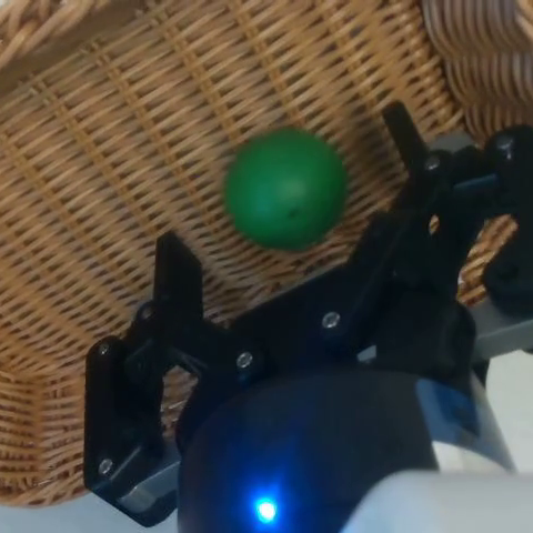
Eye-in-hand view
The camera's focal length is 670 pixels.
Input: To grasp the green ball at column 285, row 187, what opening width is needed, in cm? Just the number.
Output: 4.4
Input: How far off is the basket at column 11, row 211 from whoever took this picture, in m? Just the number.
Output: 0.273
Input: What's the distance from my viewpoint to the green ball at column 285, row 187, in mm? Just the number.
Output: 235
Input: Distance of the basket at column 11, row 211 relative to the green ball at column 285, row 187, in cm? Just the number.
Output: 11.3
